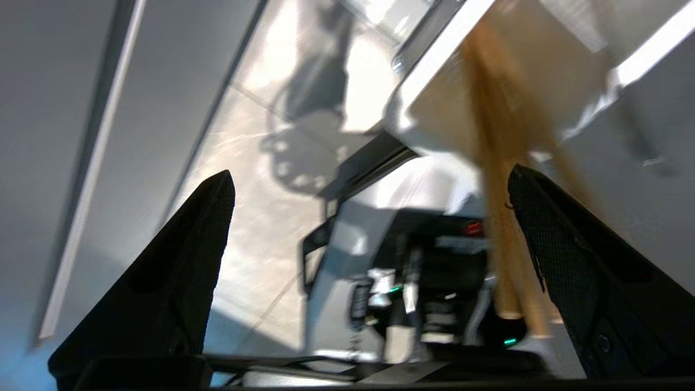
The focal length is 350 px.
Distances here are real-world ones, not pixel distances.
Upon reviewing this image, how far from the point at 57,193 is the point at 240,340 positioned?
93.6 cm

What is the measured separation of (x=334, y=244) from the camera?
64.6 cm

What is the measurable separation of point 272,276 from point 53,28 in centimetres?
85.4

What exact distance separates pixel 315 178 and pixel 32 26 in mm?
656

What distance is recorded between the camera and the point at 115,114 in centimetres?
37.3

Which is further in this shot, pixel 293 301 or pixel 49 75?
pixel 293 301

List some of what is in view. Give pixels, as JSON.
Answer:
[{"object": "light-wood chopsticks", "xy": [496, 180]}]

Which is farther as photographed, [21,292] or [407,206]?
[407,206]

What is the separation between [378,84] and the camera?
0.761m

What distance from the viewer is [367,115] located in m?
0.783

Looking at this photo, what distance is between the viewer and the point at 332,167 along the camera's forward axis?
33.22 inches

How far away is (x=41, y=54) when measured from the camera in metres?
0.238

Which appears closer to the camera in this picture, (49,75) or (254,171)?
(49,75)

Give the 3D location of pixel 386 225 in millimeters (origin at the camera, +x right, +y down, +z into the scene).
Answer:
(75, 43, 626)

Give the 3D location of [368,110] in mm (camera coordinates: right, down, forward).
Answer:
(53, -199, 781)

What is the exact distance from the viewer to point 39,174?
31.1 cm

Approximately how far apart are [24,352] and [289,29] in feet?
2.349

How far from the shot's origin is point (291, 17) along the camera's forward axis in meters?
0.727
